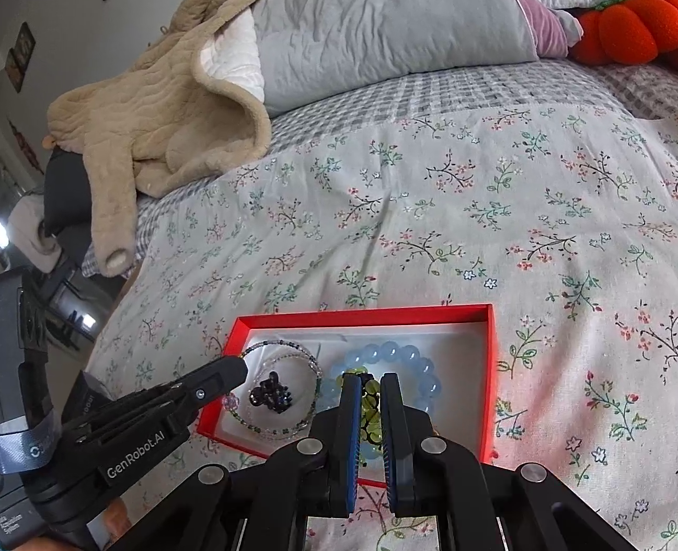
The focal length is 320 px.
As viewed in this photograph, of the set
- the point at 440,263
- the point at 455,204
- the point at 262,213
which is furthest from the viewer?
the point at 262,213

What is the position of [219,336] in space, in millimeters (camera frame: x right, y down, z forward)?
(-125, 61, 314)

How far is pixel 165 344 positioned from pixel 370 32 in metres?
0.622

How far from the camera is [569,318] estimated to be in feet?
0.552

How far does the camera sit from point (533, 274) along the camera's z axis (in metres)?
0.201

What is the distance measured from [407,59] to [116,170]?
813 mm

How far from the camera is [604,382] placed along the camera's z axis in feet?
0.436

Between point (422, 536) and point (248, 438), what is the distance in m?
0.121

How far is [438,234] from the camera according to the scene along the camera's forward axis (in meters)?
0.273

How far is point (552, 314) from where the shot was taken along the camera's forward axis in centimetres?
17.7

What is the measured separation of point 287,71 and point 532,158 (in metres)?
0.549

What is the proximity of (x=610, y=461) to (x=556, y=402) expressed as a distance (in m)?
0.051

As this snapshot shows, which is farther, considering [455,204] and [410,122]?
[410,122]

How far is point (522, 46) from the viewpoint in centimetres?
39.3

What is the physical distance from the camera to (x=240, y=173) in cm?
47.0

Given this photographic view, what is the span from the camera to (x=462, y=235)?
0.260m

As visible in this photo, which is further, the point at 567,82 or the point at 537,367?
the point at 567,82

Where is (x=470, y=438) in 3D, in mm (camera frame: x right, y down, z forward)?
(58, 72, 121)

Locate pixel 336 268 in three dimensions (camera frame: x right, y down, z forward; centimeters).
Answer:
(-0.2, -0.6, 29.2)

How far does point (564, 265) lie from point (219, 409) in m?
0.268

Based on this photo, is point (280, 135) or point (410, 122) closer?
point (410, 122)

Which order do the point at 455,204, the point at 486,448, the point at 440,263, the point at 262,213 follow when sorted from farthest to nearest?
1. the point at 262,213
2. the point at 455,204
3. the point at 440,263
4. the point at 486,448

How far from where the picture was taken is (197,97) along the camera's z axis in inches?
29.13
